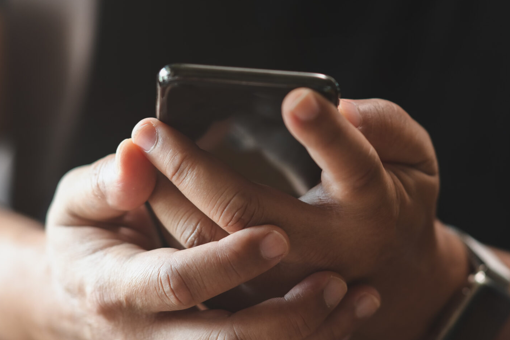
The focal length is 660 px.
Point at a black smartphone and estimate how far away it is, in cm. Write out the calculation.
Position in the image: (241, 118)
Edge pixels: (158, 75), (319, 168)
Span in pixels = sqrt((319 - 158)^2 + (168 - 75)^2) = 186 px
Physical span: about 7.3 cm
Distance = focal length * physical span / span in pixels = 660 * 7.3 / 186 = 25.9 cm
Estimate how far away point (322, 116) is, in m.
0.237
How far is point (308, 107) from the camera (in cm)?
23.6
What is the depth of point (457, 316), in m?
0.382
